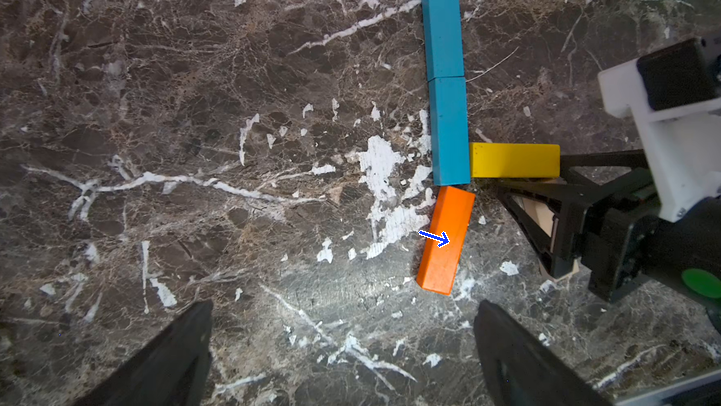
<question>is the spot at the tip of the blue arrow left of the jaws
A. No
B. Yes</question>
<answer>A</answer>
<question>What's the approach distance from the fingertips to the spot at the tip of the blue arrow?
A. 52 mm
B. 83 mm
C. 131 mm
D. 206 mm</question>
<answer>C</answer>
